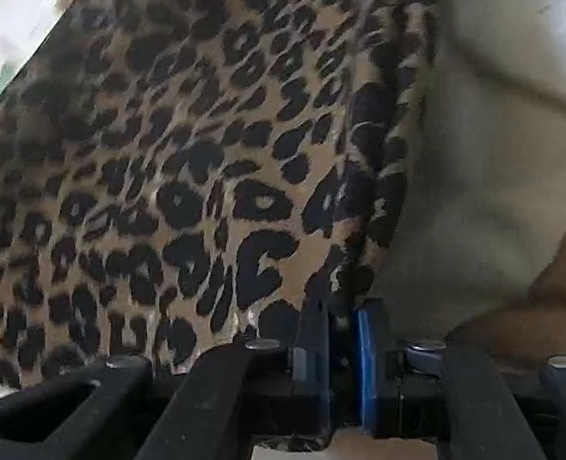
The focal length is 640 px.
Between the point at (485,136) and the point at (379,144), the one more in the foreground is the point at (379,144).
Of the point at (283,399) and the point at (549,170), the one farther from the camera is the point at (549,170).
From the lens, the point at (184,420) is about 7.5 centimeters away.
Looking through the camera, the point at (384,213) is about 15.8 centimeters away.
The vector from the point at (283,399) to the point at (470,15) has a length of 22.5 centimeters.
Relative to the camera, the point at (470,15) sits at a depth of 26.4 centimeters.
